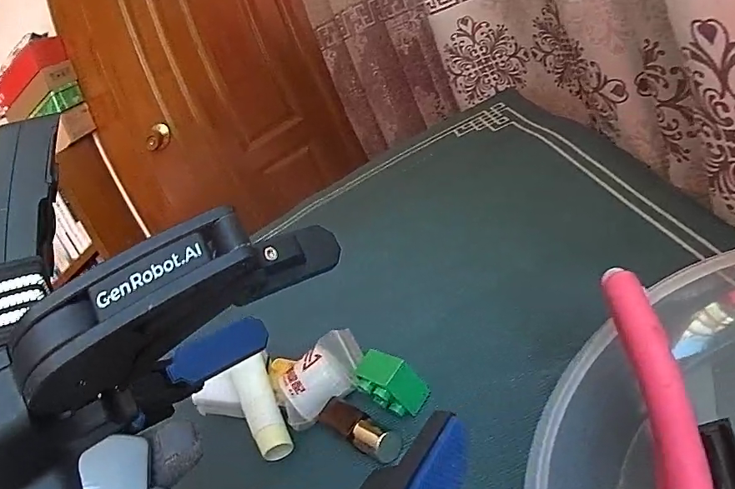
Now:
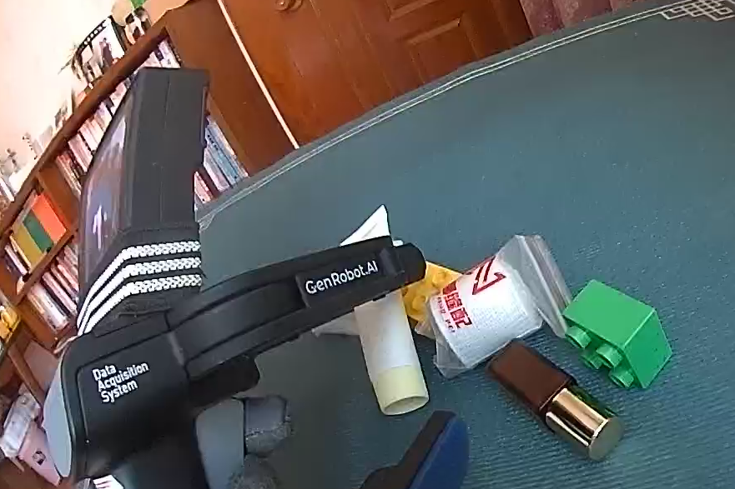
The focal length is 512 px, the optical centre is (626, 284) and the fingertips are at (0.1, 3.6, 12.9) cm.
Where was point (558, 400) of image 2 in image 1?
[356, 430]
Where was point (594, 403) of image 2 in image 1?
[376, 425]
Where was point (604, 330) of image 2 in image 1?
[377, 379]
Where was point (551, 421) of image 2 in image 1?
[355, 443]
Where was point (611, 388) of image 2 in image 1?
[393, 417]
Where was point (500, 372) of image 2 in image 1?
[325, 419]
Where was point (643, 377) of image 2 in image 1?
[411, 408]
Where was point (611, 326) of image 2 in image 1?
[380, 375]
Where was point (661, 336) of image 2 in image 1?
[415, 379]
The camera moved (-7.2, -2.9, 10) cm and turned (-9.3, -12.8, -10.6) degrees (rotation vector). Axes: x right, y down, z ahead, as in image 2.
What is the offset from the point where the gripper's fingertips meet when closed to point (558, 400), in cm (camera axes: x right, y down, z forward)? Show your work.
Same point in image 1: (356, 430)
Lens distortion: too large to triangulate
Estimated depth ≈ 17.6 cm
Right of the camera = (x - centre x) · depth / focal length = (558 - 626) · 17.6 / 512 = -2.3 cm
Down from the camera = (y - centre y) · depth / focal length = (400 - 284) · 17.6 / 512 = 4.0 cm
From the fingertips = (right, down, depth) - fingertips = (-2.3, 4.0, 17.6) - (0.1, 3.6, 12.9) = (-2.4, 0.4, 4.7) cm
If I closed now, would that point be between the fingertips? no
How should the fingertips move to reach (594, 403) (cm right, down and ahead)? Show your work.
Same point in image 1: (376, 425)
Lens distortion: too large to triangulate
Estimated depth ≈ 17.5 cm
Right of the camera = (x - centre x) · depth / focal length = (594 - 626) · 17.5 / 512 = -1.1 cm
Down from the camera = (y - centre y) · depth / focal length = (403 - 284) · 17.5 / 512 = 4.1 cm
From the fingertips = (right, down, depth) - fingertips = (-1.1, 4.1, 17.5) - (0.1, 3.6, 12.9) = (-1.2, 0.5, 4.6) cm
If I closed now, would that point be between the fingertips? no
